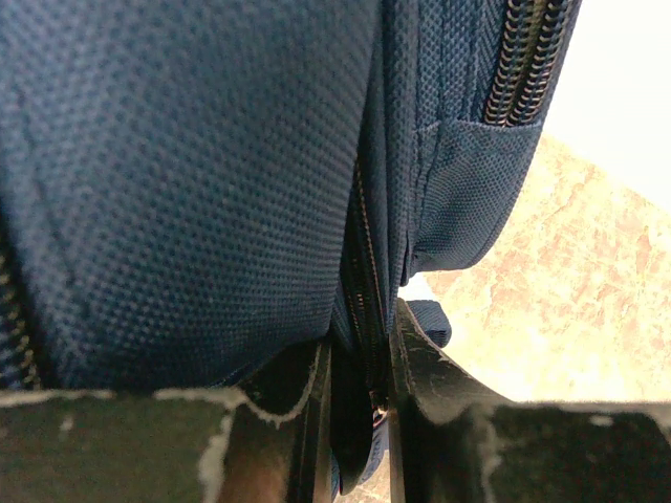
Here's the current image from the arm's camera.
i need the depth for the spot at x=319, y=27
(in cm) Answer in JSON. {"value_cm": 6.8}
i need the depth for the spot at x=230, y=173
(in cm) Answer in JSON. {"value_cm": 6.9}
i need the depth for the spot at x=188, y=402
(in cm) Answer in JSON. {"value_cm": 3.5}
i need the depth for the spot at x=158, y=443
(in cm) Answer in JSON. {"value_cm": 3.3}
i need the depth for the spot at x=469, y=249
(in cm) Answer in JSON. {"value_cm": 13.4}
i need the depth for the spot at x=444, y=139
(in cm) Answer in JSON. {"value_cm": 10.3}
